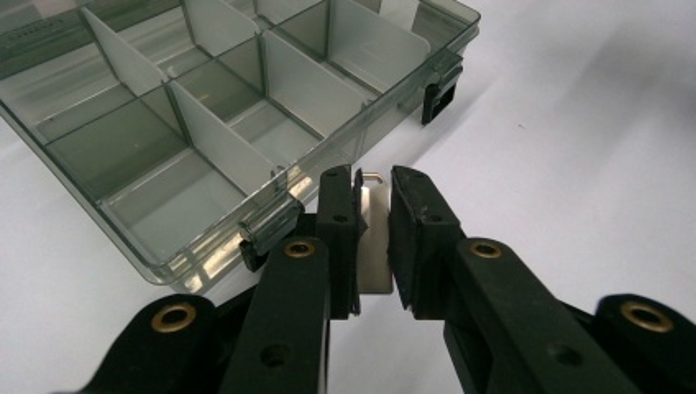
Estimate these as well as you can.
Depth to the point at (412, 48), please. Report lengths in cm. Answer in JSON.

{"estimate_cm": 17.2}

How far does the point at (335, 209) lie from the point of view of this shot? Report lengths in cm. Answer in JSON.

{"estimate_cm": 8.2}

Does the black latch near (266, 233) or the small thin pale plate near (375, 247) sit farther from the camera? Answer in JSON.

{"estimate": "black latch"}

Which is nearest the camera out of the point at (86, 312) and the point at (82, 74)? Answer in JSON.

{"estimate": "point at (86, 312)"}

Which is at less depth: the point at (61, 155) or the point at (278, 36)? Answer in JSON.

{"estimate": "point at (61, 155)"}

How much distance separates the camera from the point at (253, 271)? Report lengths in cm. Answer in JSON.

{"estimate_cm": 13.7}

